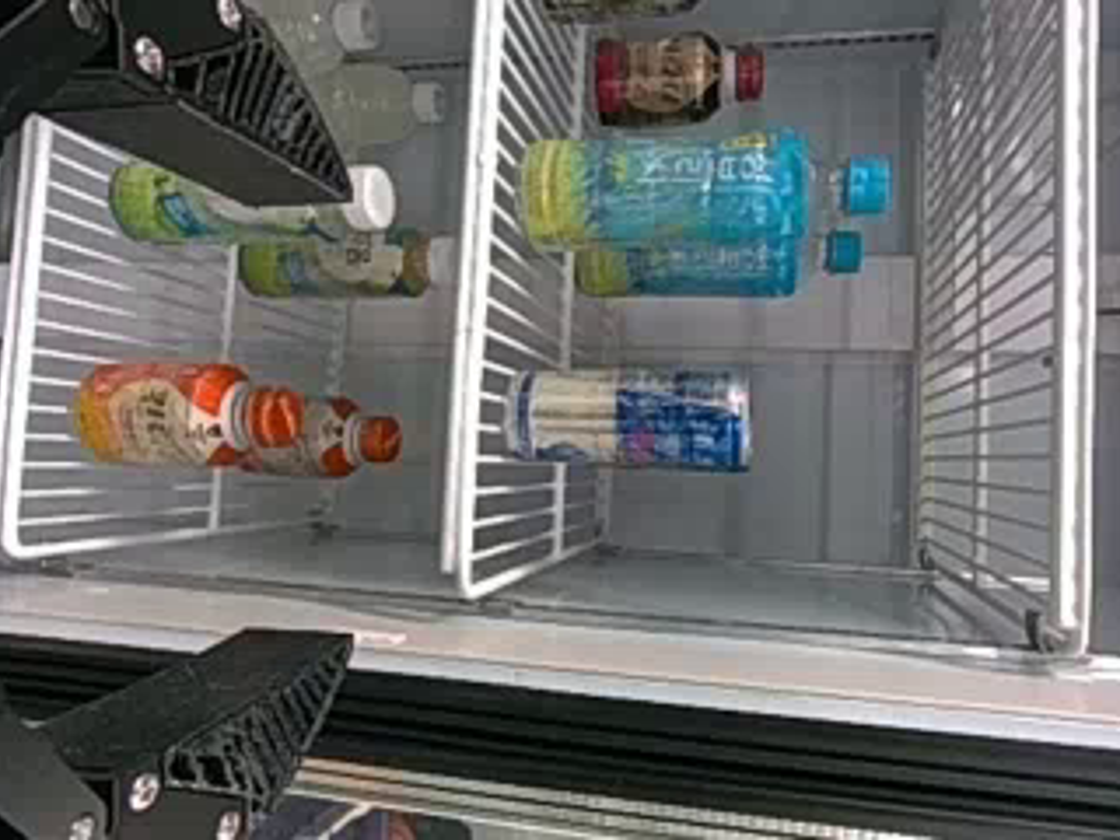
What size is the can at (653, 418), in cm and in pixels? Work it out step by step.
Actual size ≈ 13.2 cm
Edges: (509, 414), (750, 422)
Size in pixels = √((750 − 509)² + (422 − 414)²) = 241 px
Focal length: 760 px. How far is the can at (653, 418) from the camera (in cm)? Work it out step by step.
Distance from the camera = focal length × actual size ÷ size in pixels = 760 × 13.2 ÷ 241 = 41.6 cm
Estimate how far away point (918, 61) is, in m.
0.676
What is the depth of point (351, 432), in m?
0.594
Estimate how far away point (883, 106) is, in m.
0.688
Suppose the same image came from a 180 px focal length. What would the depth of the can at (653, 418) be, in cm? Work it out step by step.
Distance from the camera = focal length × actual size ÷ size in pixels = 180 × 13.2 ÷ 241 = 9.9 cm
